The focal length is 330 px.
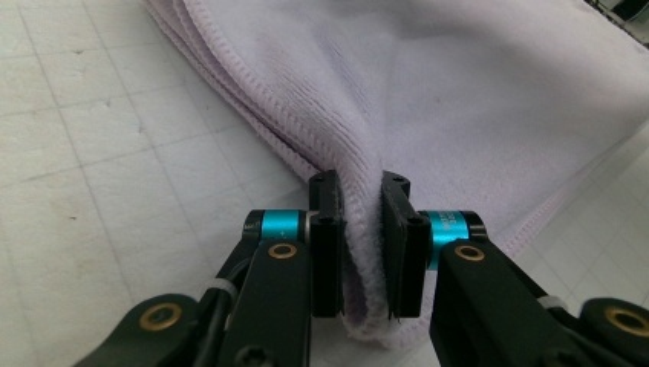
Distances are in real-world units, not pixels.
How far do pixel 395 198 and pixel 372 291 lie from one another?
2.4 centimetres

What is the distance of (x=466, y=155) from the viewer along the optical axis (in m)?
0.14

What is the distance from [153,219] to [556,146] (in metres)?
0.19

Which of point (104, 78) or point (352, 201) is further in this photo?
point (104, 78)

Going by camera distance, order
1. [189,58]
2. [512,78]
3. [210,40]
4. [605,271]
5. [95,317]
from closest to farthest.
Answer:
[95,317] → [210,40] → [189,58] → [605,271] → [512,78]

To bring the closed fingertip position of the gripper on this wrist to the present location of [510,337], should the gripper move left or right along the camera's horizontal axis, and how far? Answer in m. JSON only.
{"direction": "right", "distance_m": 0.018}

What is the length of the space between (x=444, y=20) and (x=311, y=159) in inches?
6.08

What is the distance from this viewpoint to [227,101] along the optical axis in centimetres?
12.1

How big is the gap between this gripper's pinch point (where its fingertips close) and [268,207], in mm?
28

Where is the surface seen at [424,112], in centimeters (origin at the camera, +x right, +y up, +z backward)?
(4.6, 3.3, -15.2)

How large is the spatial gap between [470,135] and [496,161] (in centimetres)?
1.7

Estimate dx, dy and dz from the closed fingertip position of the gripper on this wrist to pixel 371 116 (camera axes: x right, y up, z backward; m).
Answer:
(0.007, 0.032, -0.009)

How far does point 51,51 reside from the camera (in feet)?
0.37

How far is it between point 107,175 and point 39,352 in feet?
0.15

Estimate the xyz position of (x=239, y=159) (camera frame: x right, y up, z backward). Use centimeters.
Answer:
(-3.0, 0.8, -11.5)

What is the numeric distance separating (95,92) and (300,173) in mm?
75

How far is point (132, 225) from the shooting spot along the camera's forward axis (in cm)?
9.3

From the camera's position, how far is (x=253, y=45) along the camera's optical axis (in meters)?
0.11

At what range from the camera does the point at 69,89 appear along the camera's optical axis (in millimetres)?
108

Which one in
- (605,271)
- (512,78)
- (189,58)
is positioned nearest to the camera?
(189,58)

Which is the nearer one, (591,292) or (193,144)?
(193,144)

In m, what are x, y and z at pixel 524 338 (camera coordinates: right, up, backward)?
(0.030, -0.023, -0.049)

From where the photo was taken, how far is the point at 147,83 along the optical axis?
119mm

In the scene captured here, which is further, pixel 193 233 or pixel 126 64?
pixel 126 64

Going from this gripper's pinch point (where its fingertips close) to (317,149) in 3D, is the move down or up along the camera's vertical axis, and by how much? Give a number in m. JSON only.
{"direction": "up", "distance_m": 0.017}

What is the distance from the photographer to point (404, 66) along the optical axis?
166 mm

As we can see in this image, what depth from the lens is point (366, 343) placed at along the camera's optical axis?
0.277 ft
